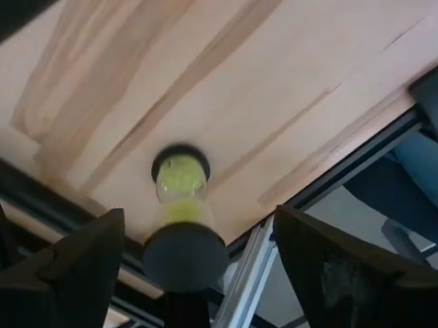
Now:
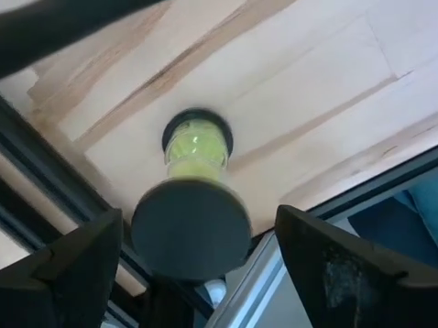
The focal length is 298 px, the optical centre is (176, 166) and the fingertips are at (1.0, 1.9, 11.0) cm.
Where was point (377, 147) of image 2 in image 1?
[324, 148]
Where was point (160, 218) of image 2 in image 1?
[162, 255]
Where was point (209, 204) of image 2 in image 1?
[194, 240]
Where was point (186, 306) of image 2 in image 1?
[200, 300]
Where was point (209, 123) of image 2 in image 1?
[186, 156]
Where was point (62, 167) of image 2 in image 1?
[73, 210]
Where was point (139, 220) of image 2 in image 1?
[147, 259]
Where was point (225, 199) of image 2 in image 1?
[207, 233]
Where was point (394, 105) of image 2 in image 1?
[332, 112]
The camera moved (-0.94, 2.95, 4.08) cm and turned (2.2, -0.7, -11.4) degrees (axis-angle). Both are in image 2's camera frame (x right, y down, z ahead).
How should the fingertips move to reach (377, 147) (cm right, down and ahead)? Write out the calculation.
Match in image 1: (324, 148)
Lens distortion: small
With the camera's turn undone = (324, 148) rotated by (-2.2, 0.7, 11.4) degrees = (328, 189)
Parallax in x = 328 - 377 = -49 px
Pixels from centre = 328 - 176 = 152 px
Depth = (focal length * move right - pixels from centre * move ahead) / parallax = (298 * (-0.94) - 152 * 4.08) / (-49) = (-280.12 - 620.16) / (-49) = -900.28 / (-49) = 18.4 cm
Right of the camera: about 12.6 cm
Down from the camera: about -1.2 cm
From the fingertips = (right, down, depth) - fingertips = (12.6, -1.2, 18.4) - (1.0, 1.9, 11.0) = (11.6, -3.1, 7.4) cm
Would closing now pinch that exact spot? no
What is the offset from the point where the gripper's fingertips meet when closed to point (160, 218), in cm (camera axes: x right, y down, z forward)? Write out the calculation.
Match in image 1: (162, 255)
Lens distortion: small
With the camera's turn undone = (162, 255) rotated by (-2.2, 0.7, 11.4) degrees = (147, 263)
Parallax in y = 263 - 218 = 45 px
Pixels from centre = 263 - 166 = 97 px
Depth = (focal length * move down - pixels from centre * move ahead) / parallax = (298 * 2.95 - 97 * 4.08) / 45 = (879.1 - 395.76) / 45 = 483.34 / 45 = 10.7 cm
Right of the camera = (x - centre x) * depth / focal length = (160 - 176) * 10.7 / 298 = -0.6 cm
Down from the camera = (y - centre y) * depth / focal length = (218 - 166) * 10.7 / 298 = 1.9 cm
From the fingertips = (right, down, depth) - fingertips = (-0.6, 1.9, 10.7) - (1.0, 1.9, 11.0) = (-1.6, 0.0, -0.3) cm
Would closing now pinch that exact spot? yes
